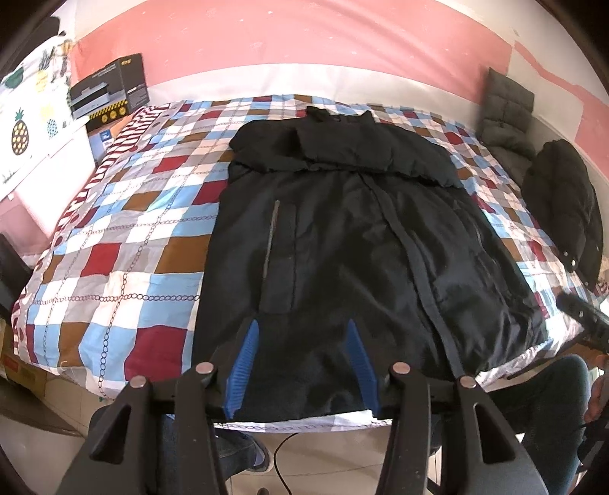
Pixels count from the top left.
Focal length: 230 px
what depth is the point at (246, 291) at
9.1 in

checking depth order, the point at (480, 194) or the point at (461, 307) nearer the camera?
the point at (461, 307)

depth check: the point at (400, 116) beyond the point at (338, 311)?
yes

